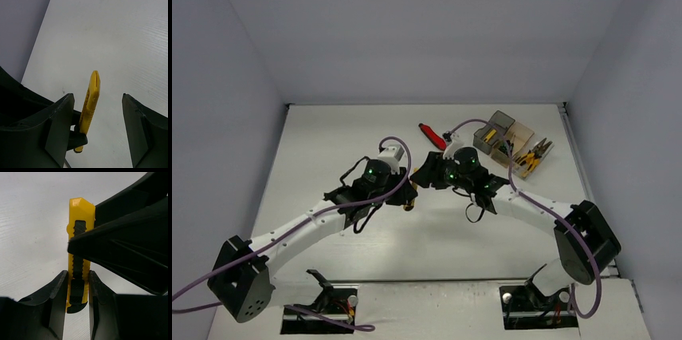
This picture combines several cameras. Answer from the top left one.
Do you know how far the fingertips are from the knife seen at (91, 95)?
The gap between the jaw tips and the knife seen at (91, 95) is about 2.3 centimetres.
